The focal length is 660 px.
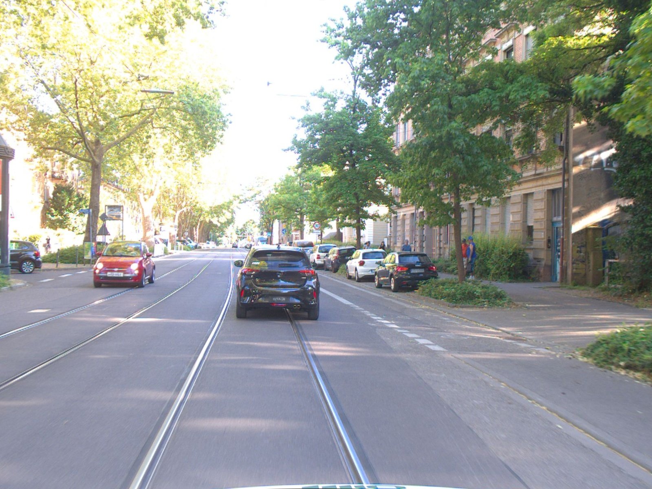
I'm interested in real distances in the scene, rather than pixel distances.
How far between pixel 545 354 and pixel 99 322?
7.83 m

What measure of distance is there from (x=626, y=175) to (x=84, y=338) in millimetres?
15835

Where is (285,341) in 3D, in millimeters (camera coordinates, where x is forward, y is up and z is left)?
(10144, -1429, 626)

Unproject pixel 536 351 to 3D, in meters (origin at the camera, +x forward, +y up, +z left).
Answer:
(10.19, -1.58, -3.25)

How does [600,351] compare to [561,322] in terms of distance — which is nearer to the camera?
[600,351]

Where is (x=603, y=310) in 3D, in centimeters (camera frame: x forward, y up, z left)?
(1644, -156, -690)

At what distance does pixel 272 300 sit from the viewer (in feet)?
41.2

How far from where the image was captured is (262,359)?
28.3 feet

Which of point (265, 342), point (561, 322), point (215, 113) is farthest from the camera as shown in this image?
point (215, 113)

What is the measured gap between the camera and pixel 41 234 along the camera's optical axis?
60750 millimetres

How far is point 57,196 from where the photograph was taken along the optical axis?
242ft

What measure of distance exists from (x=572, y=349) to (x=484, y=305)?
23.0ft

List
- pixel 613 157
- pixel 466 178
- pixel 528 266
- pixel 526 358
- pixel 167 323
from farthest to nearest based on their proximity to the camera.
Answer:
pixel 528 266, pixel 613 157, pixel 466 178, pixel 167 323, pixel 526 358

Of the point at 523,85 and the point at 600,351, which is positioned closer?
the point at 600,351

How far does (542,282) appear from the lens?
25.2 m

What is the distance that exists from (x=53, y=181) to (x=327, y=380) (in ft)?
252

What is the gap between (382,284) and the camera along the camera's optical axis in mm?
26461

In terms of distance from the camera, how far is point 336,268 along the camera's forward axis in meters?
39.4

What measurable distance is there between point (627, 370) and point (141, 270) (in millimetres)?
16577

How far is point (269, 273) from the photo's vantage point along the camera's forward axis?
41.1ft

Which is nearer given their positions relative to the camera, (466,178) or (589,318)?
(589,318)

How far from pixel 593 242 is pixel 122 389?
2120cm

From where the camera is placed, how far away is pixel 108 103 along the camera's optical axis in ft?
116
